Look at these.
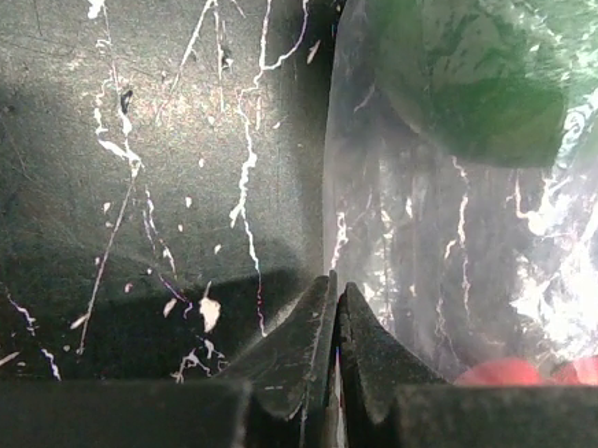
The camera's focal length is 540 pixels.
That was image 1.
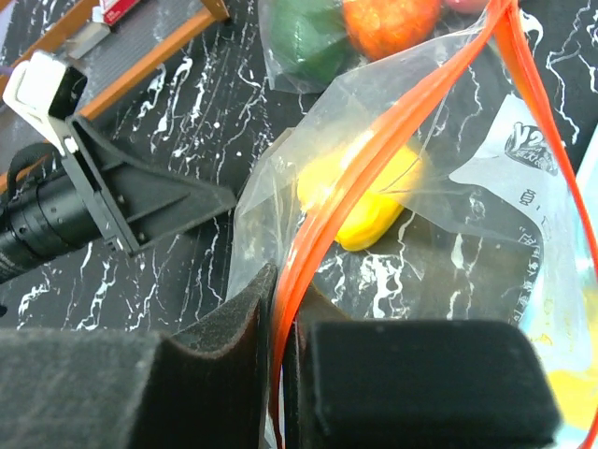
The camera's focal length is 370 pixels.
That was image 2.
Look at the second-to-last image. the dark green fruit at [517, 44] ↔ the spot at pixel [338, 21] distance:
54 mm
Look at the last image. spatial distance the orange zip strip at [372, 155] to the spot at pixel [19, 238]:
284 mm
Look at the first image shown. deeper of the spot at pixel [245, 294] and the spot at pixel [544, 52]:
The spot at pixel [245, 294]
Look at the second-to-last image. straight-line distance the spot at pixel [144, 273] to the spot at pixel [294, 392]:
76 mm
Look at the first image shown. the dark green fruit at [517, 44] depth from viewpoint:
118 mm
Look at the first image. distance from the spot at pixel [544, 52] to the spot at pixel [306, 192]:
72 mm
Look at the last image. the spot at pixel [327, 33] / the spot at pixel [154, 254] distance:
276 mm
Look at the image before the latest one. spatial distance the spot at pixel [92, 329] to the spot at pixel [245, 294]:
39 mm
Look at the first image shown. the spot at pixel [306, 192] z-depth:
155 mm
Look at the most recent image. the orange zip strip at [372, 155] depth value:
108 mm
